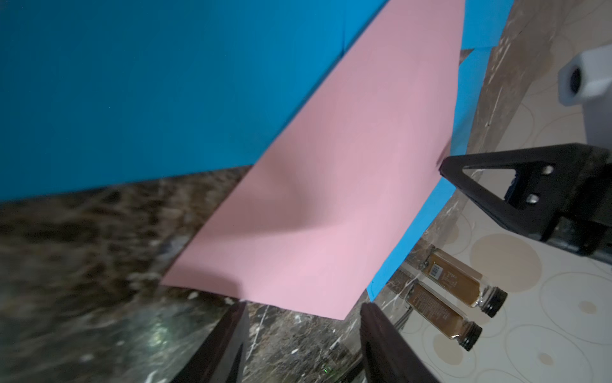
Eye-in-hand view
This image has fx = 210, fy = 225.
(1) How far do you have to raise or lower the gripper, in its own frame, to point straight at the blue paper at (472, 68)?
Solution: up 9.3 cm
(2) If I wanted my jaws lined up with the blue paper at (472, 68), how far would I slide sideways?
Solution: right 13.0 cm
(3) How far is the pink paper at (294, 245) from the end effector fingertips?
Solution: roughly 2.9 cm
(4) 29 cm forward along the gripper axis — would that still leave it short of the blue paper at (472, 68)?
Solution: no
